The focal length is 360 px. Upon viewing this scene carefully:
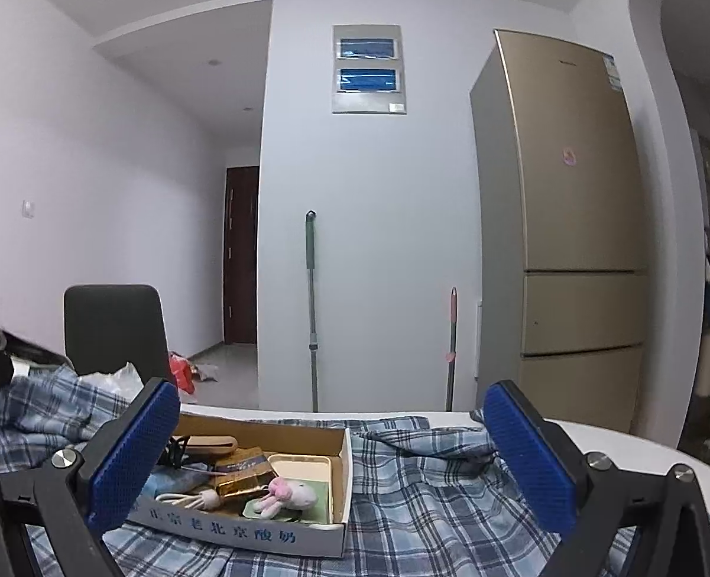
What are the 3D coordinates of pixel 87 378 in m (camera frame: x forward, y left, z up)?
(0.416, 0.389, -0.137)

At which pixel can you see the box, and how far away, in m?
(236, 535), 0.225 m

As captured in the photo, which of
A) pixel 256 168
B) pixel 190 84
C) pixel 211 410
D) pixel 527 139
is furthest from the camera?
pixel 256 168

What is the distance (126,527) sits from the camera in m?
0.22

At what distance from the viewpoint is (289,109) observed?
146.4 centimetres

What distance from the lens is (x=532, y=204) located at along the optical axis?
96.6 centimetres

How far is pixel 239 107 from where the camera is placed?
302.2 centimetres

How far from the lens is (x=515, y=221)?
105.1cm

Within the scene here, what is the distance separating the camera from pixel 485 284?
1.41m

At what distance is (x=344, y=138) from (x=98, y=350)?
4.166 feet

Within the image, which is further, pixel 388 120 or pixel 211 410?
pixel 388 120

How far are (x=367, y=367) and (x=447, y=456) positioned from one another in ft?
3.71

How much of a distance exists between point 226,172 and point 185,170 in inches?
41.44

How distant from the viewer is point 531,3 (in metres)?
1.40

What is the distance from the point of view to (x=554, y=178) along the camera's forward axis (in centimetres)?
95.2

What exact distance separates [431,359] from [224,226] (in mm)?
3440

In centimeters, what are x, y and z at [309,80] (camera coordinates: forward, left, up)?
(145.4, 19.4, 95.0)

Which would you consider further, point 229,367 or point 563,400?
point 229,367
